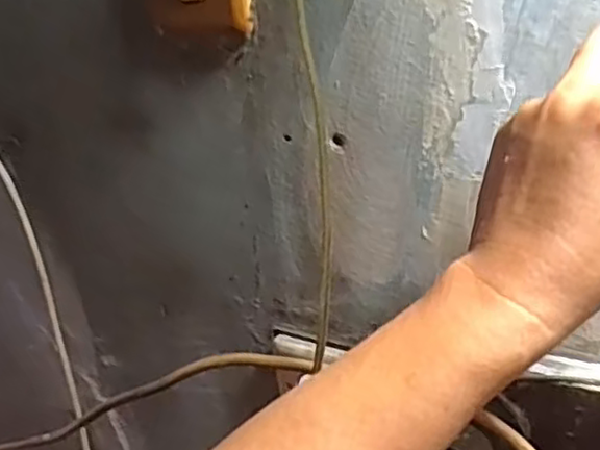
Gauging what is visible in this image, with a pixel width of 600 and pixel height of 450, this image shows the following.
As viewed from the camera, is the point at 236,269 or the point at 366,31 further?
the point at 236,269

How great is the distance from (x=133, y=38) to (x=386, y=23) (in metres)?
0.210

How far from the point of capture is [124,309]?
0.688m

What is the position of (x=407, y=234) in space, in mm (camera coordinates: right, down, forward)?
(69, 6, 460)

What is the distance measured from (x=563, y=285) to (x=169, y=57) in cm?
34.0

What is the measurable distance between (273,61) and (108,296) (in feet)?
1.071

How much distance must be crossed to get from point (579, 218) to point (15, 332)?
0.719 meters

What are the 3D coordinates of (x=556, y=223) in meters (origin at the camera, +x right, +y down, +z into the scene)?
(0.102, -0.001, 0.282)

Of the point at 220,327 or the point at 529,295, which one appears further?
the point at 220,327

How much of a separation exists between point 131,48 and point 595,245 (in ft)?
1.262

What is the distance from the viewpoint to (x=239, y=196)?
53.1 centimetres

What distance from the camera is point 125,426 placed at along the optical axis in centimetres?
76.9

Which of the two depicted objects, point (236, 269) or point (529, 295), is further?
point (236, 269)

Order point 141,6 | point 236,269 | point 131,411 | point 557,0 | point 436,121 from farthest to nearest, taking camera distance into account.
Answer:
point 131,411, point 236,269, point 141,6, point 436,121, point 557,0

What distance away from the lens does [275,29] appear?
464mm

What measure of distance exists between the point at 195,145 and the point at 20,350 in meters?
0.450

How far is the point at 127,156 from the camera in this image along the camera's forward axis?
24.19 inches

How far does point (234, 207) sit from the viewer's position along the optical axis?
0.539 m

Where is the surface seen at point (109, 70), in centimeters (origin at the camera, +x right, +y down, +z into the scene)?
(-14.9, -12.1, 57.8)

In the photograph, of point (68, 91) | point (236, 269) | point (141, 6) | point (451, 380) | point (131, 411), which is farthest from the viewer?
point (131, 411)

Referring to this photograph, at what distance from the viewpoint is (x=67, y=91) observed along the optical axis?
633mm

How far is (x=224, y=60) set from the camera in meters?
0.493

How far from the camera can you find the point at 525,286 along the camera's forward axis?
285 millimetres
